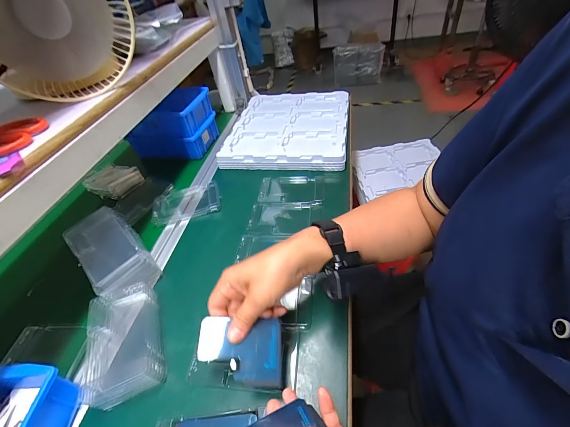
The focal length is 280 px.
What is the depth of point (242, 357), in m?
0.295
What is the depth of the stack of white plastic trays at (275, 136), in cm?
69.7
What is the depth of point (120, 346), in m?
0.332
